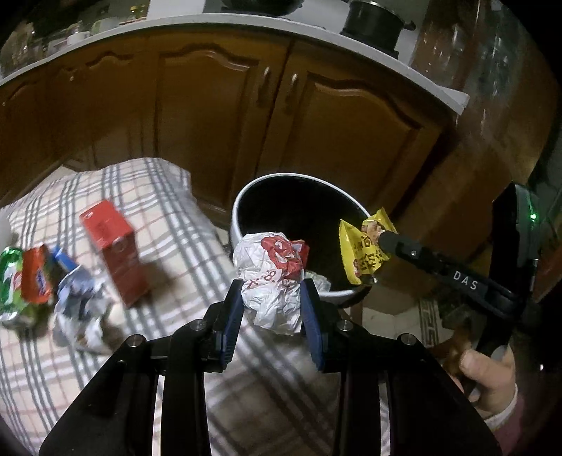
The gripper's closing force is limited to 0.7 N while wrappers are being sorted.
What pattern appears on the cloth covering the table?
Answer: A plaid pattern of crossing lines
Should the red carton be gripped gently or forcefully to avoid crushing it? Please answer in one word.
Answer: Gently
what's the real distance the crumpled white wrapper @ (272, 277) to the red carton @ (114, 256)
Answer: 109 millimeters.
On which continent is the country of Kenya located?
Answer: Kenya is located on the continent of Africa.
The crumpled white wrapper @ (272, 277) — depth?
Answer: 110 millimeters.
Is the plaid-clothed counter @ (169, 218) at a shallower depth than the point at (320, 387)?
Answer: No.
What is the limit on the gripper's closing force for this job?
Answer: 0.7 N
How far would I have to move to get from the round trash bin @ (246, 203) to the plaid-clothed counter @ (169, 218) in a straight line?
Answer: 101 millimeters.
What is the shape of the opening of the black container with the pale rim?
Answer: The opening of the container is round.
